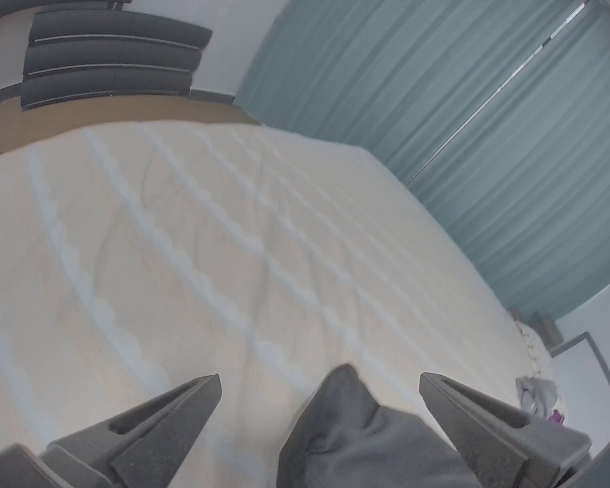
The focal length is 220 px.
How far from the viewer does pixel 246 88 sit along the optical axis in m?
1.692

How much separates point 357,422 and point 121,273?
218mm

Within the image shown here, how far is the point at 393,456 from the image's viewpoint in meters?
0.126

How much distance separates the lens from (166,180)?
8.59 inches

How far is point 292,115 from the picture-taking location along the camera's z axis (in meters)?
1.597

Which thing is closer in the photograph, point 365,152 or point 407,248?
point 407,248

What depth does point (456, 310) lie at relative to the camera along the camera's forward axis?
1.454 feet

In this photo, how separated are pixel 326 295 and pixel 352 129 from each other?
1.498 meters

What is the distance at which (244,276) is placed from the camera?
19.7 cm

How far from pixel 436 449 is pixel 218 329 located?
0.260 m

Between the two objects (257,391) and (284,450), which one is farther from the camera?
(257,391)

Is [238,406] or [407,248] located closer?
[238,406]

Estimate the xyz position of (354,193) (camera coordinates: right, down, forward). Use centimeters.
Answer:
(11.9, -12.6, 52.8)

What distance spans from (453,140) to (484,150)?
0.672 feet

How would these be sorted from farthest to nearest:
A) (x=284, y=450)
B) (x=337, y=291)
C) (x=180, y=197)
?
(x=337, y=291) → (x=180, y=197) → (x=284, y=450)

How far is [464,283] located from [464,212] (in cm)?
85.2

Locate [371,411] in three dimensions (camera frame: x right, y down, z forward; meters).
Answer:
(0.057, 0.146, 0.152)

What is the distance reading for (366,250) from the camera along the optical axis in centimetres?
36.2

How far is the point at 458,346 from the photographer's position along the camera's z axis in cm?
34.1

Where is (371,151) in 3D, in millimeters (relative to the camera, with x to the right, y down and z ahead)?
(446, -646, 1420)

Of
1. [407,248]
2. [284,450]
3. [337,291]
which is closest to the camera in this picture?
[284,450]

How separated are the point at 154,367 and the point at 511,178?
1731mm

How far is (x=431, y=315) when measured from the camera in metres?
0.355
